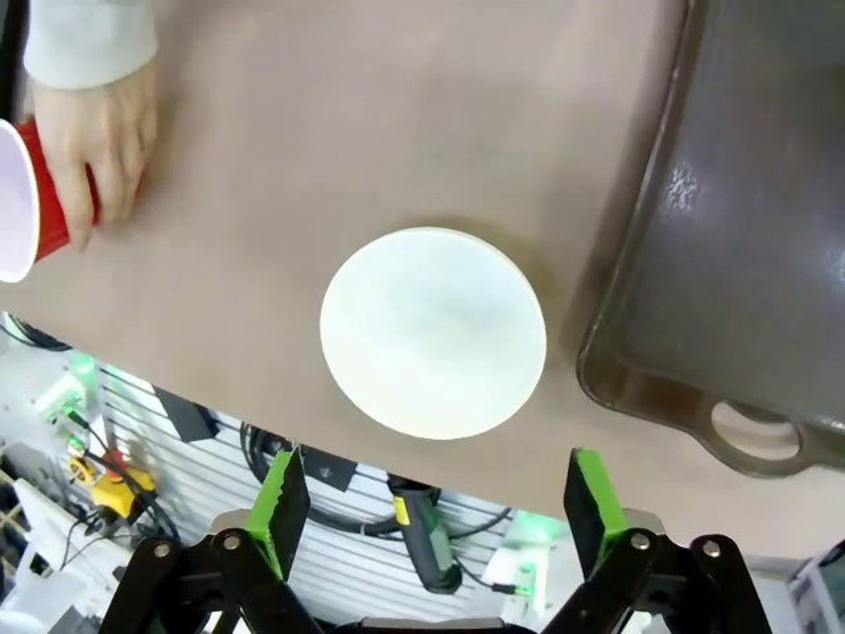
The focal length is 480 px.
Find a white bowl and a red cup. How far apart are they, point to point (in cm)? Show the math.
White bowl: at (435, 332), depth ≈ 23.9 cm
Red cup: at (50, 198), depth ≈ 19.5 cm
Difference in the image plane ≈ 22.0 cm
Depth difference = 23.9 - 19.5 = 4.4 cm
Straight-line distance = √(difference in the image plane² + depth difference²) = √(22.0² + 4.4²) = 22.4 cm
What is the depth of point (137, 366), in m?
0.349
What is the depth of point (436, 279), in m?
0.225
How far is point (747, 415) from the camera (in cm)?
26.5
